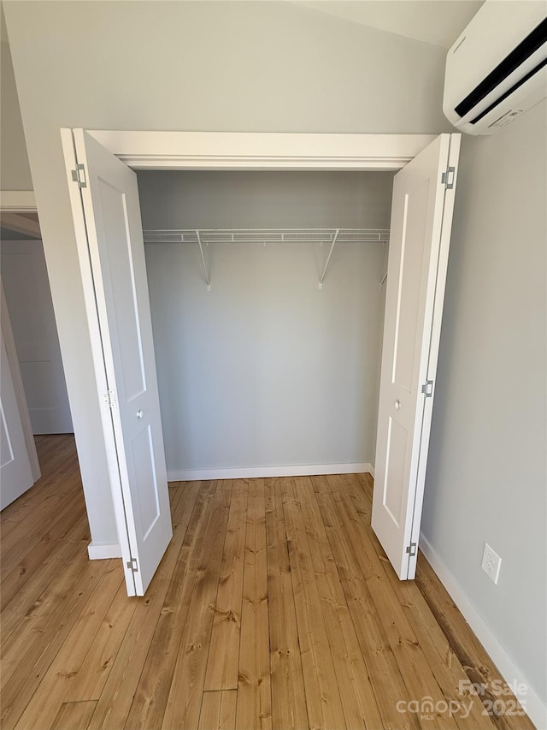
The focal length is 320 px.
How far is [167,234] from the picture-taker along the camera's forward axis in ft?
7.44

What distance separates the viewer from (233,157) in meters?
1.52

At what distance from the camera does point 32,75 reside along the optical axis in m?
1.42

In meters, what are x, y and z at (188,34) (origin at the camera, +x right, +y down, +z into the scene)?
(-0.37, -1.44, 1.40)

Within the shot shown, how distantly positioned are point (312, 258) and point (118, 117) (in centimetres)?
141

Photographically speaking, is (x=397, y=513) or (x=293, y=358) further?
(x=293, y=358)

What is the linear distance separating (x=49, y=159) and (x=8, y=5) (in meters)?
0.57

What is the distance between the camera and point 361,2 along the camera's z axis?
1.33 m

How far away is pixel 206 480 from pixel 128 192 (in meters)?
2.19

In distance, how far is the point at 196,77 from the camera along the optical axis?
4.71 ft

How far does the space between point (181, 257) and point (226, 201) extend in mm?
514

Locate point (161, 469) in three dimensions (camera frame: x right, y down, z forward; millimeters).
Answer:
(-683, 634, 1944)

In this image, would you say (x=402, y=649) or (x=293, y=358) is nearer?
(x=402, y=649)

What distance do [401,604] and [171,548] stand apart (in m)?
1.36

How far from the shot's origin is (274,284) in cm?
244

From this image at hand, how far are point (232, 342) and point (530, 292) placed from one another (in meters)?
1.85

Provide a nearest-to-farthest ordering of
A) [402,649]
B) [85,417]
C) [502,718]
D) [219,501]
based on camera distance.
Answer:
[502,718] → [402,649] → [85,417] → [219,501]

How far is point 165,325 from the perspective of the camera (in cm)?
247

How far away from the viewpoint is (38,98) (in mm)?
1440

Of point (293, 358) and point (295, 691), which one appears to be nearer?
point (295, 691)

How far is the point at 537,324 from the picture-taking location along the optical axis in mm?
1136

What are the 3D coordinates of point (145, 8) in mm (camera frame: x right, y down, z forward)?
(-550, -1531, 1378)

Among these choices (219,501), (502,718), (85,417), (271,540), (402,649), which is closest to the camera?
(502,718)
